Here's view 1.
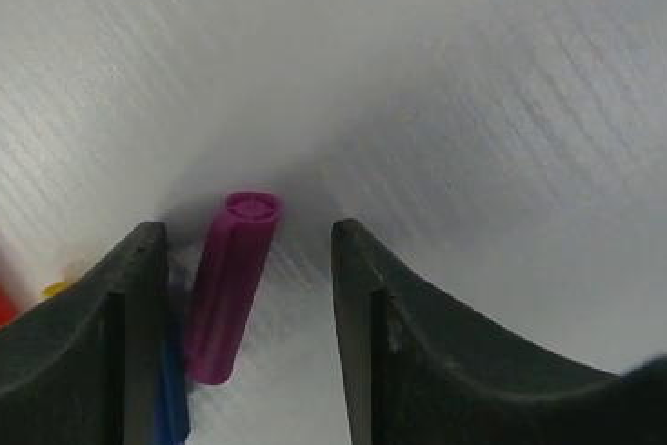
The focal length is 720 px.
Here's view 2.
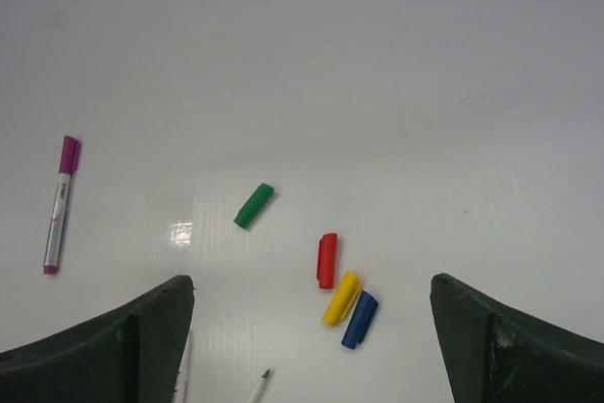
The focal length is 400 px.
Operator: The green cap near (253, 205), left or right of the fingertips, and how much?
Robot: left: 0.048 m
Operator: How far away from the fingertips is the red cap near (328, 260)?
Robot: 0.152 m
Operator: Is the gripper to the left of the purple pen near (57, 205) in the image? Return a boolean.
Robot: false
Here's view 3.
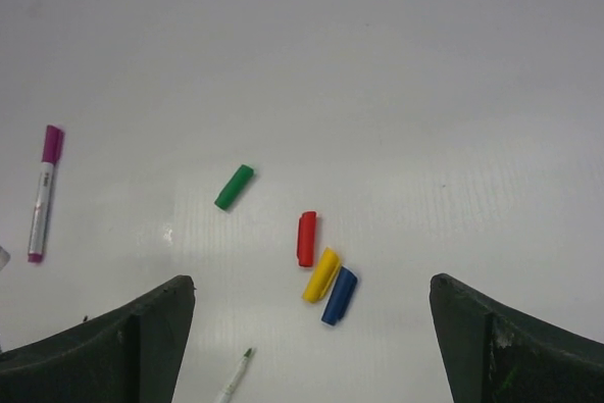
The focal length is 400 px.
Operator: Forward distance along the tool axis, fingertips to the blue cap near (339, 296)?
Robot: 0.067 m
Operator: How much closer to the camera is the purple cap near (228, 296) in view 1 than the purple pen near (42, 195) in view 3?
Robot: 0.237 m
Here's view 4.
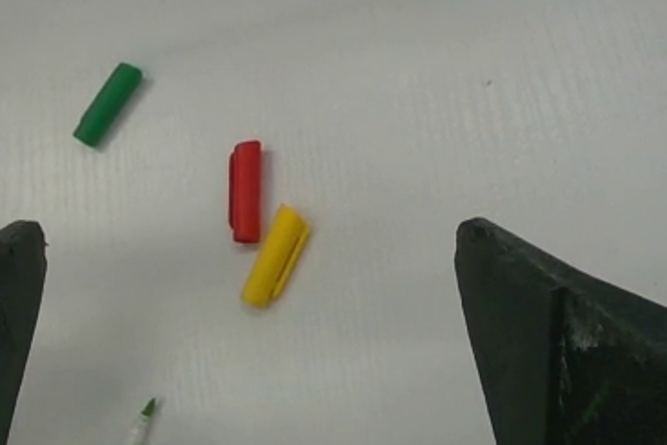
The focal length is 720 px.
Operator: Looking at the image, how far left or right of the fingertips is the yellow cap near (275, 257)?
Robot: right: 0.010 m
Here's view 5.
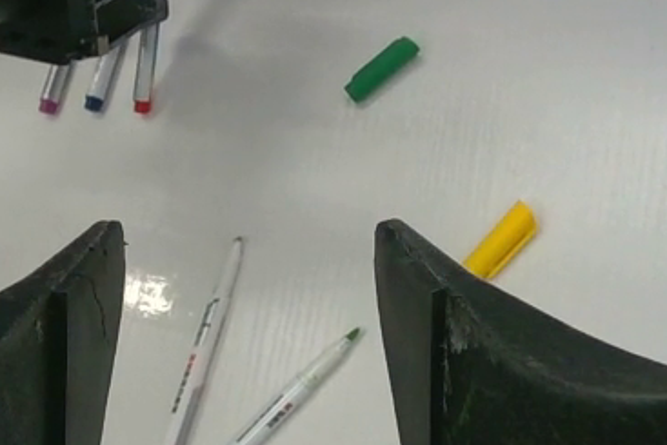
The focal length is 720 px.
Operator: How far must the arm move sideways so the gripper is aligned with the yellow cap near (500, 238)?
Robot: right: 0.111 m
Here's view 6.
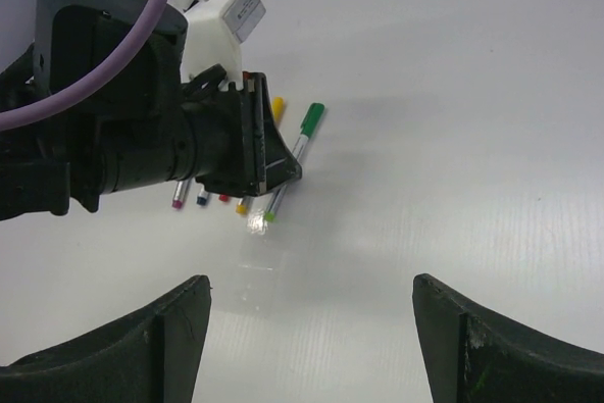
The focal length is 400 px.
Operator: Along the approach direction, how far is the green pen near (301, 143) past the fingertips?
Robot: 0.270 m
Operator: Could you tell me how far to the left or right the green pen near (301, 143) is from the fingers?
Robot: left: 0.012 m
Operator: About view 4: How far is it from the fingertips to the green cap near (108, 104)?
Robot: 0.190 m
